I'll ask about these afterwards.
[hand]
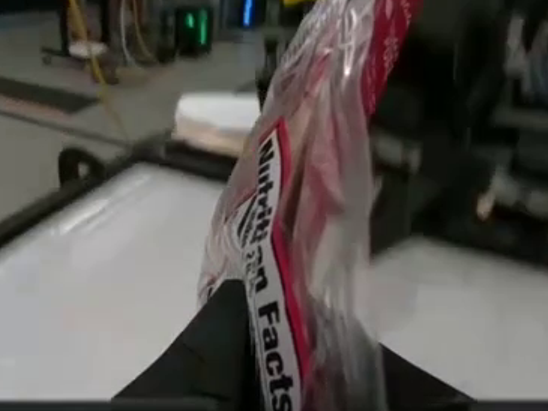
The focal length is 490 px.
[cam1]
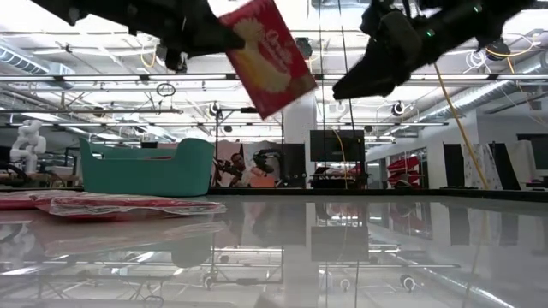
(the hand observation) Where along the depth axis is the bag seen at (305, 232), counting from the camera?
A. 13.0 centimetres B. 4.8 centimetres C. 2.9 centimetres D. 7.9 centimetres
D.
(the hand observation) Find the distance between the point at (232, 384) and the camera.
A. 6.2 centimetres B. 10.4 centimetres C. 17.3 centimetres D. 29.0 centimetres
A.
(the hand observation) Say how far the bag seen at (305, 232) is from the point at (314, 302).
1.1 centimetres
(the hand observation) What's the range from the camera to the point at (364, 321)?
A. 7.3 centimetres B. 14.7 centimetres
A.
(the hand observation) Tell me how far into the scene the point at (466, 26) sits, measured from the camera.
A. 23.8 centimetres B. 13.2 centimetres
A.
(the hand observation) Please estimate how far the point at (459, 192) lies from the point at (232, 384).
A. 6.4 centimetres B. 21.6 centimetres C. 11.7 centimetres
B.
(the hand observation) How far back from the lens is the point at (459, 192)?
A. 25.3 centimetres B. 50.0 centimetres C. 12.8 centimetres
A.
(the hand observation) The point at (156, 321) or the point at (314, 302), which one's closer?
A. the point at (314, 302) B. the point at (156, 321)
A.
